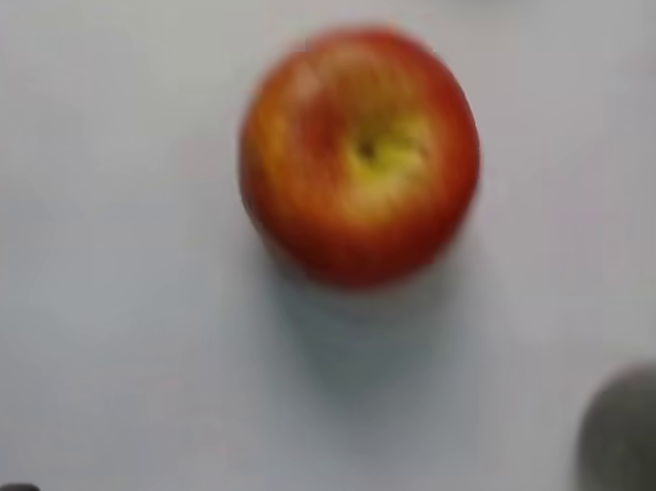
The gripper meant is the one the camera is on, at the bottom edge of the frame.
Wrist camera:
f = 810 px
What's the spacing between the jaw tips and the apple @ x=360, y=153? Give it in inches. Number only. 5.8
